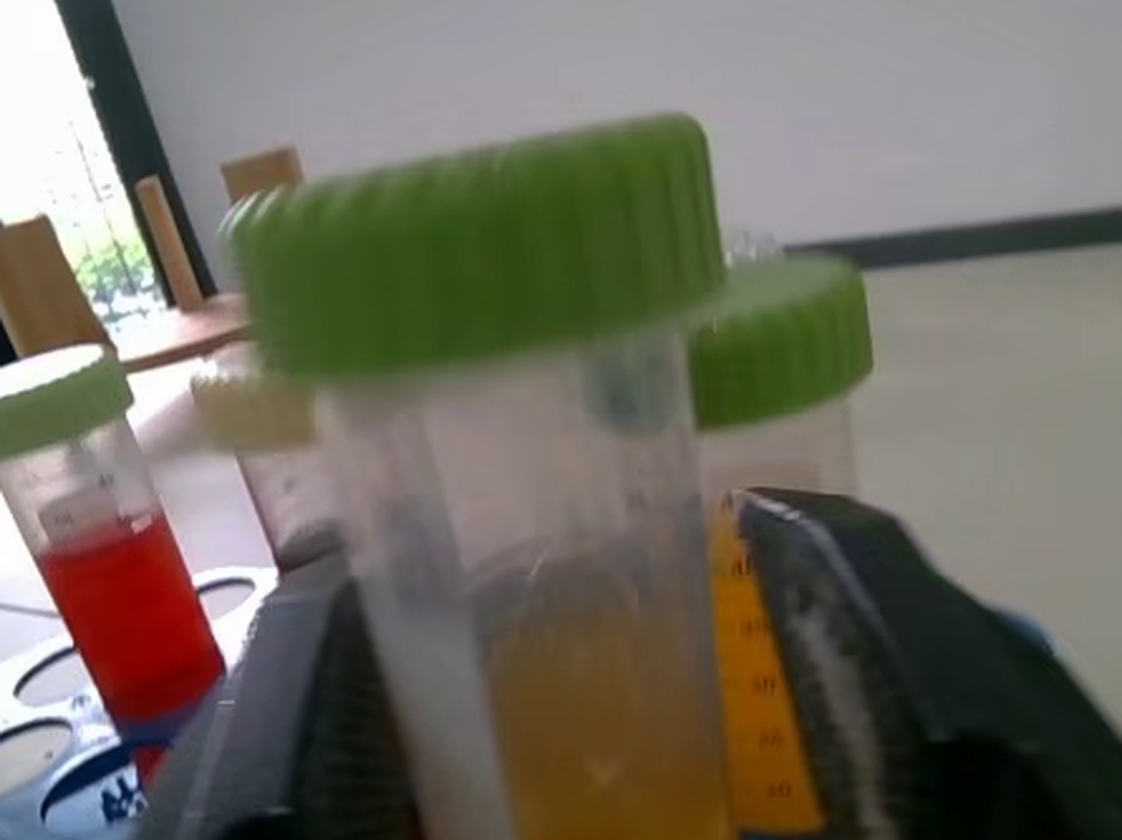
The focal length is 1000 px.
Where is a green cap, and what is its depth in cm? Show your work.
Pixel: (581, 233)
Opposite edges: (250, 298), (716, 208)
Size in the image = sqrt((716 - 250)**2 + (298 - 208)**2) = 475 px
Physical size ~ 3.4 cm
Depth = focal length * physical size / size in the image = 1000 * 3.4 / 475 = 7.2 cm
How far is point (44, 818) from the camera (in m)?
0.186
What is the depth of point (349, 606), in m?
0.085
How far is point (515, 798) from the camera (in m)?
0.087
